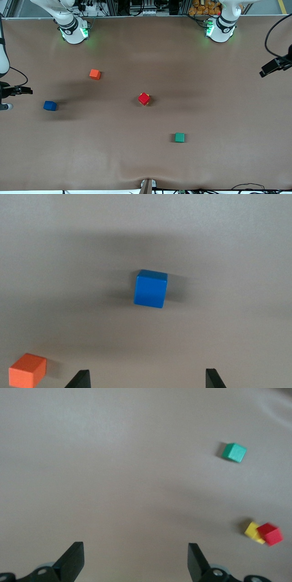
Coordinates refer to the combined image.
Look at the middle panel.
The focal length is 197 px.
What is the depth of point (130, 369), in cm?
44.5
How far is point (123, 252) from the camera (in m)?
0.35
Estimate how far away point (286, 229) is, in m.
0.32
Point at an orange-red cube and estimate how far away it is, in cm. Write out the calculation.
Location: (28, 371)
Opposite edges: (9, 367), (44, 376)
Size in the image = √((44 − 9)² + (376 − 367)²) = 36 px
True size ≈ 7.4 cm
Depth = focal length × true size ÷ size in the image = 197 × 7.4 ÷ 36 = 40.5 cm
